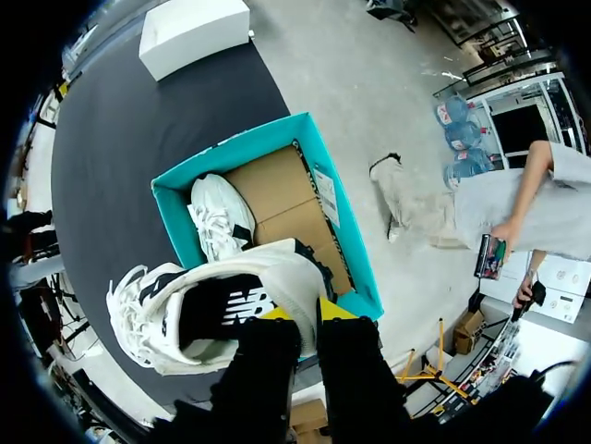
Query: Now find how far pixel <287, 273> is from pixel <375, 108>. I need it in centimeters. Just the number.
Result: 168.1
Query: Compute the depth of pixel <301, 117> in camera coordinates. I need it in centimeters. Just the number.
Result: 29.1
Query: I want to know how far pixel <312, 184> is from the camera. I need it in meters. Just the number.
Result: 0.425
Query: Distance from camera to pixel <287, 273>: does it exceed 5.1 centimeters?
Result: Yes.
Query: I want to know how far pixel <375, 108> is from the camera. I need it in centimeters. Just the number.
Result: 132.8
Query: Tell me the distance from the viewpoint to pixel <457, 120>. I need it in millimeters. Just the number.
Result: 1319
